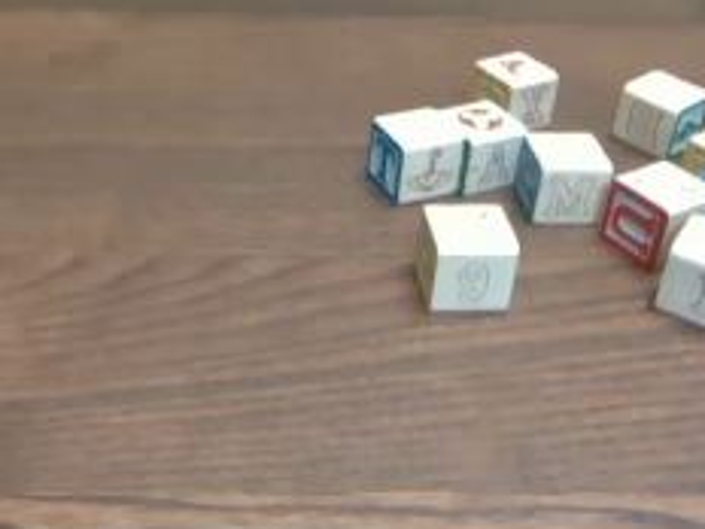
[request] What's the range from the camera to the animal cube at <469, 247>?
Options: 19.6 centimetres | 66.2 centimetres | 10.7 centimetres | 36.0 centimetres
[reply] 36.0 centimetres
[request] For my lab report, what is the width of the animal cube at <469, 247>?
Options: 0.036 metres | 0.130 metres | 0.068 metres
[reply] 0.036 metres
